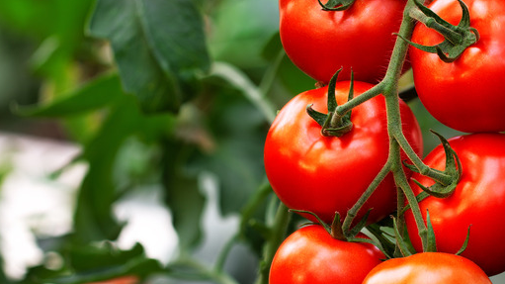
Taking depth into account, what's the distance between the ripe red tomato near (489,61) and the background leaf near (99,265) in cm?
34.3 centimetres
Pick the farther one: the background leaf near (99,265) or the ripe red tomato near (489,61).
the background leaf
